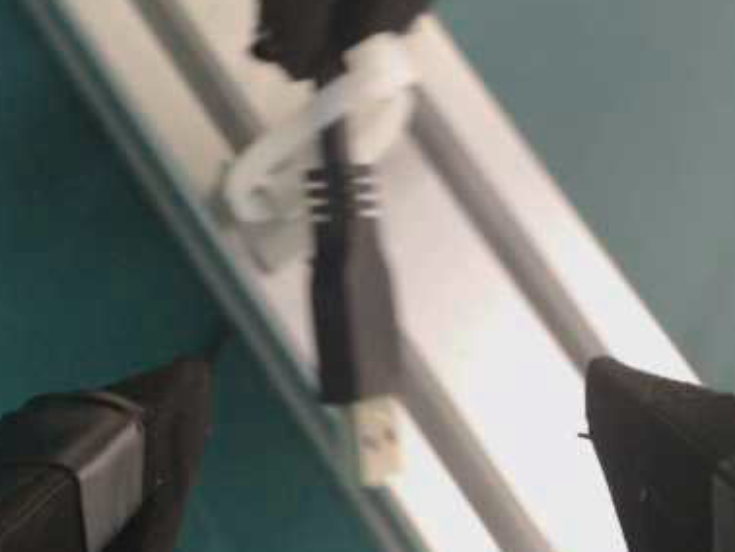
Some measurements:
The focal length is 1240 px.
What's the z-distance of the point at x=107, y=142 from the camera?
9.4 in
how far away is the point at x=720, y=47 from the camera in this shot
10.2 in
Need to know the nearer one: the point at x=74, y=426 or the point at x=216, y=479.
the point at x=74, y=426
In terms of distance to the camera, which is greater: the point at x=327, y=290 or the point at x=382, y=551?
the point at x=382, y=551
